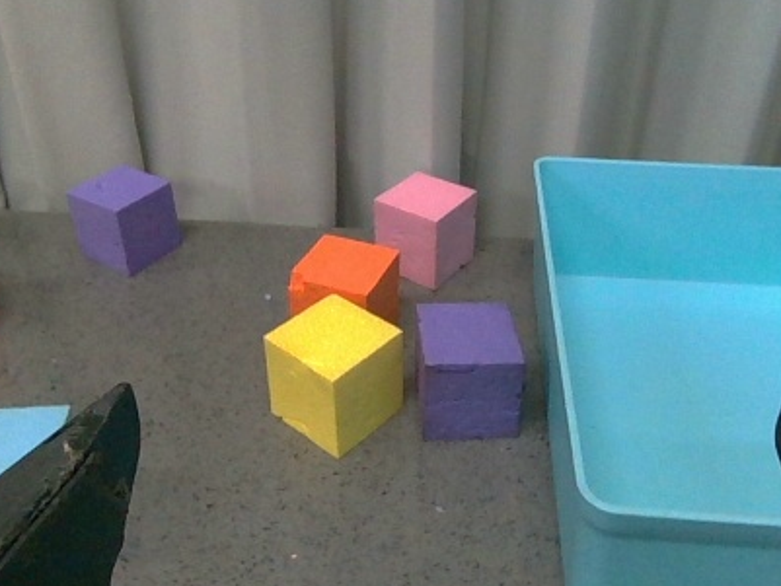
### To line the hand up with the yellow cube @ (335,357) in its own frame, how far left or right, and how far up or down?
Shift 3.3 centimetres to the left and 21.3 centimetres down.

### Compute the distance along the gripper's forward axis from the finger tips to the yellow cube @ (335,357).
27.0 centimetres more.

